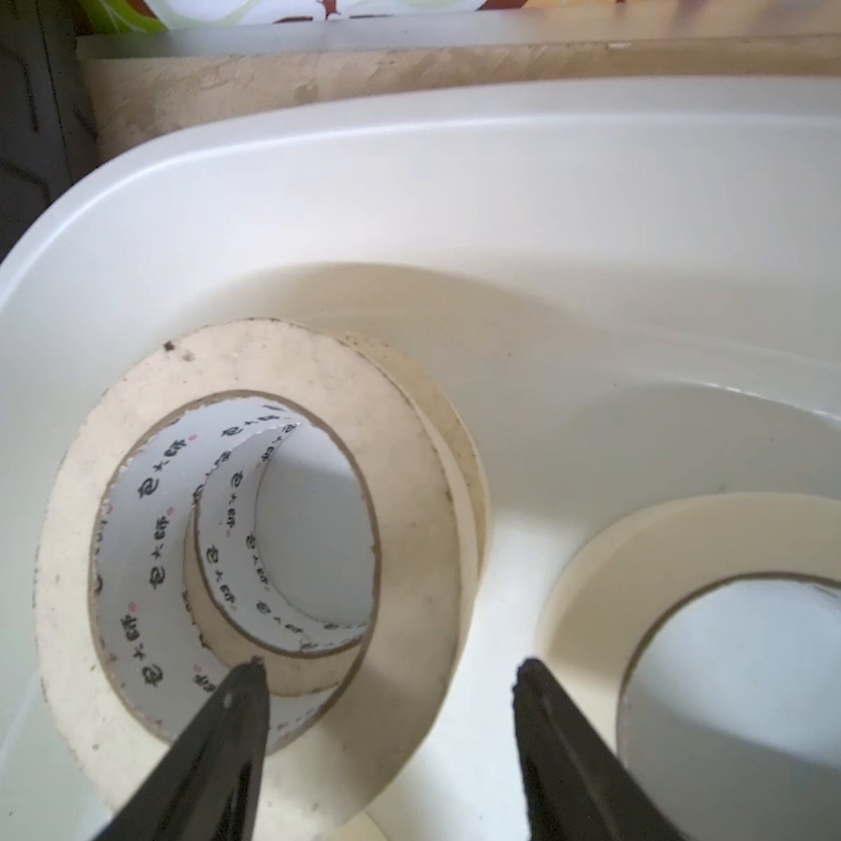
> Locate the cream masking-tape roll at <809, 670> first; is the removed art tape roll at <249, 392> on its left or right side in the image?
Left.
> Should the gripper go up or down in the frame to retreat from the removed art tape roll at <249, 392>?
Down.
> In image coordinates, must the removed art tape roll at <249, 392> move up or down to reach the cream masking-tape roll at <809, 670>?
Down.
